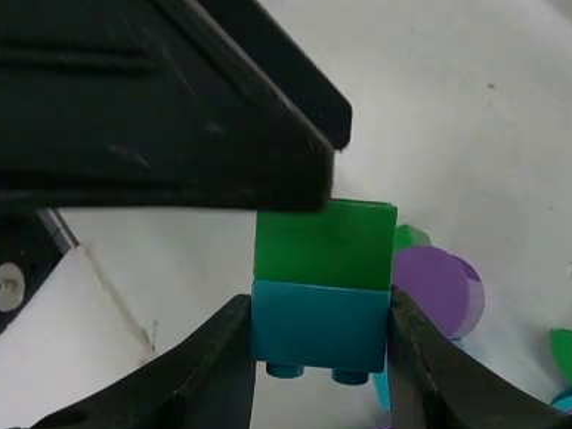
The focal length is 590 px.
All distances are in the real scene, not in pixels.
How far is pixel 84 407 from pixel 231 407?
3.3 centimetres

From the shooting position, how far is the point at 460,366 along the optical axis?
0.092 m

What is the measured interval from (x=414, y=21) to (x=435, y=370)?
8.72 inches

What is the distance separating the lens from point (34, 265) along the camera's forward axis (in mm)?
366

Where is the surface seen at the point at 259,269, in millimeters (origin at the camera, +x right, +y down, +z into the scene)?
(-6, 13, 133)

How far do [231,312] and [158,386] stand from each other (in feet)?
0.135

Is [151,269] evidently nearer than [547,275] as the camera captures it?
No

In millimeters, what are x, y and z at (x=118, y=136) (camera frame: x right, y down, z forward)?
(-27, -13, 98)

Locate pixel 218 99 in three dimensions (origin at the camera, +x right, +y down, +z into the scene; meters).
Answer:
(-0.011, -0.018, 0.095)

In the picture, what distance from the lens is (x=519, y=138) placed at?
0.242 meters

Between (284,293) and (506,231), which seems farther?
(506,231)

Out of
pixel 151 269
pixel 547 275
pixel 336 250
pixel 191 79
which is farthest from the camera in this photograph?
pixel 151 269

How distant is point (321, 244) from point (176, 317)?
7.91 inches

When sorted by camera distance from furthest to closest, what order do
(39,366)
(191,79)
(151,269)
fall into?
1. (39,366)
2. (151,269)
3. (191,79)

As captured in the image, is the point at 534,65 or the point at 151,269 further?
the point at 151,269

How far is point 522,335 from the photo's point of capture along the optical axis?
22.8 centimetres

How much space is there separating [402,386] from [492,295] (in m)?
0.149

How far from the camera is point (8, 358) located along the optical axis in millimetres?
371

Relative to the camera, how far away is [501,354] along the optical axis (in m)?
0.231

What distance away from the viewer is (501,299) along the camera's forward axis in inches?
9.23

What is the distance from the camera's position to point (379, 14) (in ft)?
0.933

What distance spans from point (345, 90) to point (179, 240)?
0.119 metres

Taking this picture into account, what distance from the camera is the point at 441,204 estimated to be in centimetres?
25.4
